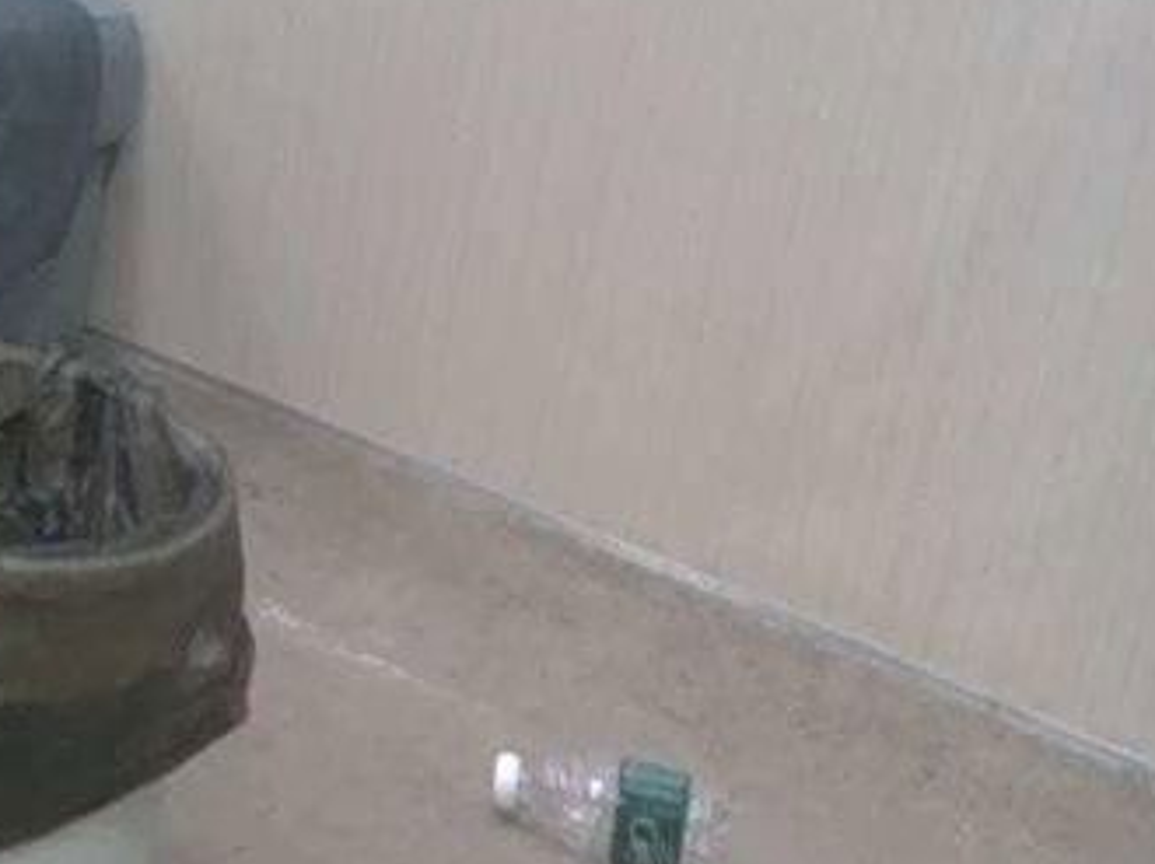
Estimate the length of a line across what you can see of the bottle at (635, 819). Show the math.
Real size ≈ 16.6 cm
Edges: (502, 812), (726, 824)
Apparent size = √((726 - 502)² + (824 - 812)²) = 224 px
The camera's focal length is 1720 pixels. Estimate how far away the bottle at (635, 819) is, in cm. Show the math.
Distance from the camera = focal length · real size / apparent size = 1720 · 16.6 / 224 = 127.5 cm
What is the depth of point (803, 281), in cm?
171.8
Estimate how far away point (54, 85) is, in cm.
169.7
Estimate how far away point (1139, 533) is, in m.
1.667
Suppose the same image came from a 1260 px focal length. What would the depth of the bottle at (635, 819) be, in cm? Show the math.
Distance from the camera = focal length · real size / apparent size = 1260 · 16.6 / 224 = 93.4 cm
